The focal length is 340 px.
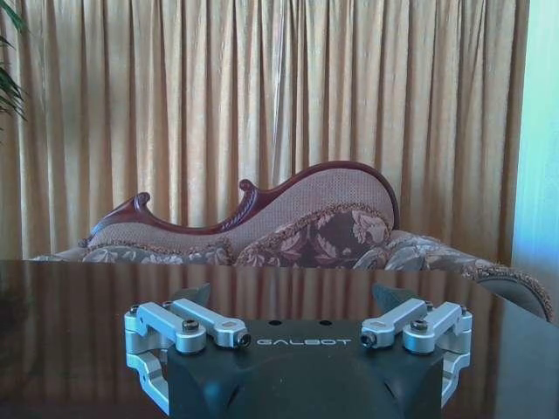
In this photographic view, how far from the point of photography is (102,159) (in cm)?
237.0

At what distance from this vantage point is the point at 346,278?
60.5cm

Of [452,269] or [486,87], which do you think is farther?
[486,87]

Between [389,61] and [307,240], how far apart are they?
4.951 ft

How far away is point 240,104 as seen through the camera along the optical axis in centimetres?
230.9

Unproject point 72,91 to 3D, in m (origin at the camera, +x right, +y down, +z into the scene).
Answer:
(-1.384, -0.823, 2.311)

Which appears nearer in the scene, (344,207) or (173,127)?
(344,207)

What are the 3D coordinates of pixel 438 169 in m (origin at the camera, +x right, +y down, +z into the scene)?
(1.127, -0.290, 2.353)

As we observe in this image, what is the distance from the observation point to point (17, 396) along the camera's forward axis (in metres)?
0.261

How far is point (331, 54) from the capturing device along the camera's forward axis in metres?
2.307

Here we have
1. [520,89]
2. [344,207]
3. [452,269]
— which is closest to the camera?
[452,269]

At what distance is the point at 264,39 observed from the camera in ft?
7.424

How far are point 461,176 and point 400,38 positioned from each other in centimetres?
102.6

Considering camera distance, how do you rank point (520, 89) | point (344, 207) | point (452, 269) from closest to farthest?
point (452, 269) → point (344, 207) → point (520, 89)

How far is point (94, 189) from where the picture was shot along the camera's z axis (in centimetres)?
238.5

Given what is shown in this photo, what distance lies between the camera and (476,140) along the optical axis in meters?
2.326

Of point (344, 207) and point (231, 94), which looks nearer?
point (344, 207)

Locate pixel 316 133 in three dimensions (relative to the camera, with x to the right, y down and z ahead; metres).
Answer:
(0.279, -0.533, 2.343)

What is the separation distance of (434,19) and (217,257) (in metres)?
2.106

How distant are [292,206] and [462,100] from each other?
4.903 ft

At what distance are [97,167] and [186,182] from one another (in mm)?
633

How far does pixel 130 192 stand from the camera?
2.381 meters

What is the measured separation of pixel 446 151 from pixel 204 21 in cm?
184.9
